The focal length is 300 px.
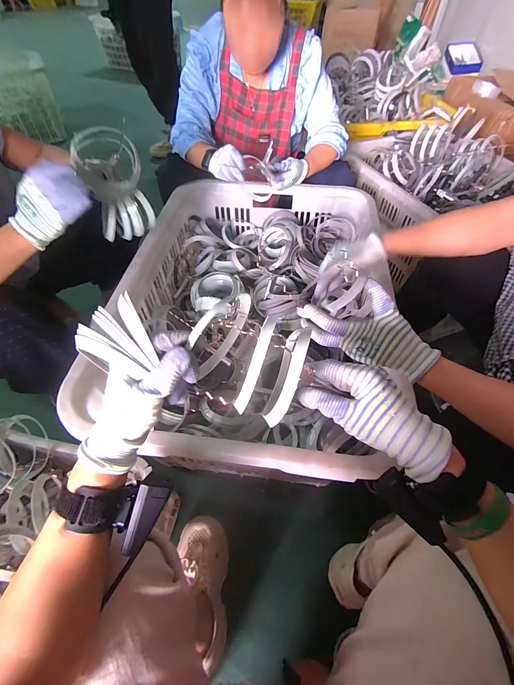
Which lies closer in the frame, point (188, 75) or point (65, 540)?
point (65, 540)

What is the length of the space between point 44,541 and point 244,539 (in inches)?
23.95

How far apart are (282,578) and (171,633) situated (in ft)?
1.492

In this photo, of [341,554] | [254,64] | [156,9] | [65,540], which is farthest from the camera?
[156,9]

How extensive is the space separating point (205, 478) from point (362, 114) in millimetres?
1787

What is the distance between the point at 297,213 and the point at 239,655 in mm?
1148

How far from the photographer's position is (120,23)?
1.685m

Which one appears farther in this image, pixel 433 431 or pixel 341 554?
pixel 341 554

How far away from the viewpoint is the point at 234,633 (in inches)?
25.38

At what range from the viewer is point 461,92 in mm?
1615

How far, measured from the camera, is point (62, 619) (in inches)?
10.00

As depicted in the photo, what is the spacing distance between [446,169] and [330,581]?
3.806ft

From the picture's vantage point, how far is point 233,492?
803mm

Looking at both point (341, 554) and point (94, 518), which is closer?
point (94, 518)

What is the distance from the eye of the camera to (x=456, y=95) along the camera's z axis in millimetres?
1631

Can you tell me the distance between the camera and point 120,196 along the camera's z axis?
622 mm

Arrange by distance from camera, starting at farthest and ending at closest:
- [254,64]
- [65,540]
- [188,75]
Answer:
[188,75], [254,64], [65,540]

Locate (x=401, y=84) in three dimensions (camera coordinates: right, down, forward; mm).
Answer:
(663, -1182, 1371)

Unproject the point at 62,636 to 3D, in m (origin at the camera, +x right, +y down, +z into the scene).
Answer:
(-0.164, 0.247, 0.254)

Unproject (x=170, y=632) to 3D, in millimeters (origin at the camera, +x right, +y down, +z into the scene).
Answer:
(-96, 320, 333)

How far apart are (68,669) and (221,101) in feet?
4.050

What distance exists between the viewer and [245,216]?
40.24 inches

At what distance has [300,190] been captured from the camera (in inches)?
37.24
